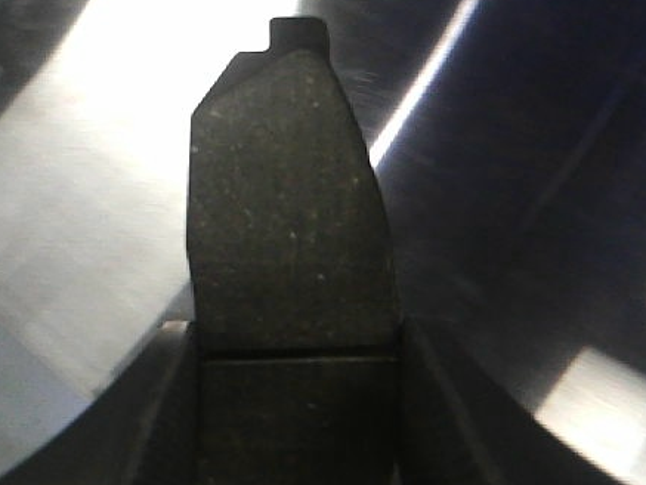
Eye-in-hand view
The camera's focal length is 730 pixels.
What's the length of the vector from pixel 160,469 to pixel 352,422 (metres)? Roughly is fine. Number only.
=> 0.04
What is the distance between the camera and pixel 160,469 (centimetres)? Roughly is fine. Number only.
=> 9
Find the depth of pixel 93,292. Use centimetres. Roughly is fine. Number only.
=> 32
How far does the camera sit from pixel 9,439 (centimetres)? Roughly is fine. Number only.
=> 30
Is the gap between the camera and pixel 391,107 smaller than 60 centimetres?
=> yes
